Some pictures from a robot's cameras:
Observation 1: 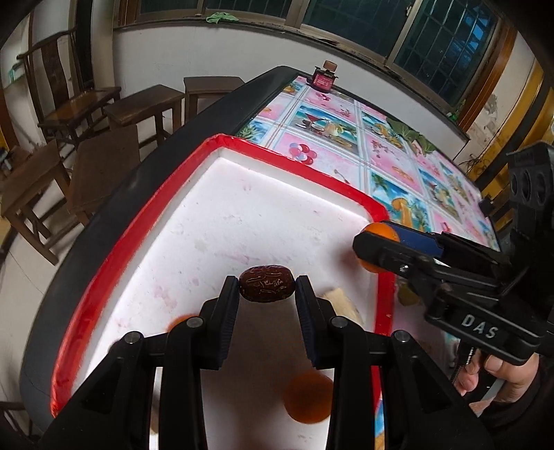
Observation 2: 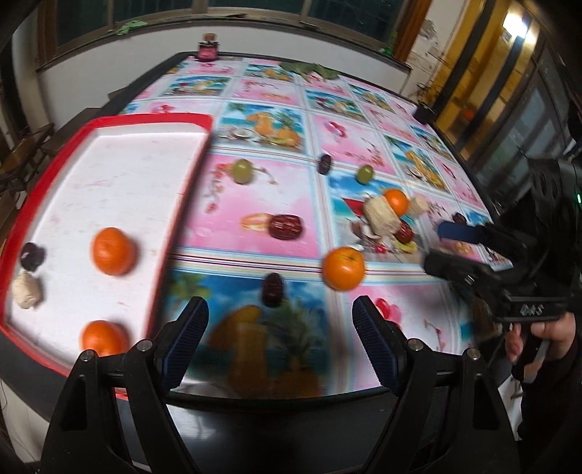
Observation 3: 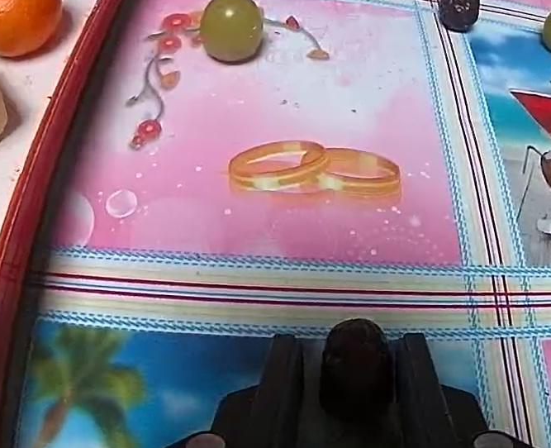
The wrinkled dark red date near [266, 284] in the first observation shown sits 4.5 inches from the camera.
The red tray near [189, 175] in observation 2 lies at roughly 7.2 inches from the camera.
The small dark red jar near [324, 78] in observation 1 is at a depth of 17.3 inches.
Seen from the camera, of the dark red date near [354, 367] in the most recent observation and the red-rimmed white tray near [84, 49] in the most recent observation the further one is the red-rimmed white tray.
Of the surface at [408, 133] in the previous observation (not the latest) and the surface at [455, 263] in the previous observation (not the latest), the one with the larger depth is the surface at [408, 133] in the previous observation (not the latest).
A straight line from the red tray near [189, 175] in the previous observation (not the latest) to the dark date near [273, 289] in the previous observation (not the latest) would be 4.8 inches long.
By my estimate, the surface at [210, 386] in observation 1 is 4.3 inches from the camera.
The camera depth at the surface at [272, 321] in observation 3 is 5.3 inches.
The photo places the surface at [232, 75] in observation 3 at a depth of 7.1 inches.
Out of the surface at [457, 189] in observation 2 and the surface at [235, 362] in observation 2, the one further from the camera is the surface at [457, 189] in observation 2.
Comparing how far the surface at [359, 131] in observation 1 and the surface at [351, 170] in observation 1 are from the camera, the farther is the surface at [359, 131] in observation 1.
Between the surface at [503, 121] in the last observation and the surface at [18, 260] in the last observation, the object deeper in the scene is the surface at [503, 121] in the last observation.
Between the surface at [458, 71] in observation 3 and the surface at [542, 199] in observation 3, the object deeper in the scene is the surface at [458, 71] in observation 3.
